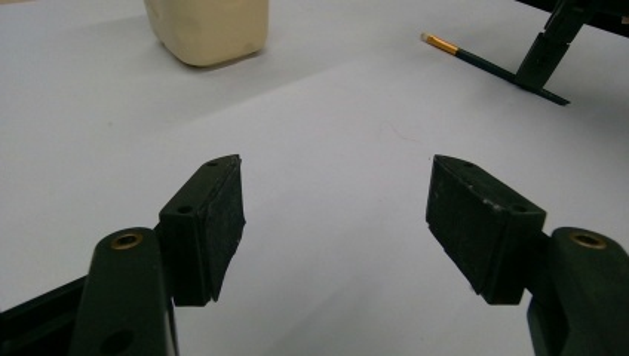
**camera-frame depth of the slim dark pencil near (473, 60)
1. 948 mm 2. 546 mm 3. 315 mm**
3. 315 mm

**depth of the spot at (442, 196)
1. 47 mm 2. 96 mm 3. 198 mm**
2. 96 mm

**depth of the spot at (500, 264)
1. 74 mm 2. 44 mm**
1. 74 mm

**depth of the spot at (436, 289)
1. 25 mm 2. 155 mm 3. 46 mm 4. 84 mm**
2. 155 mm

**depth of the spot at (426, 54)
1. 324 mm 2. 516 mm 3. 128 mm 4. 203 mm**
1. 324 mm

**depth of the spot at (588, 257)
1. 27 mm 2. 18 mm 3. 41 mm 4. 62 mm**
4. 62 mm

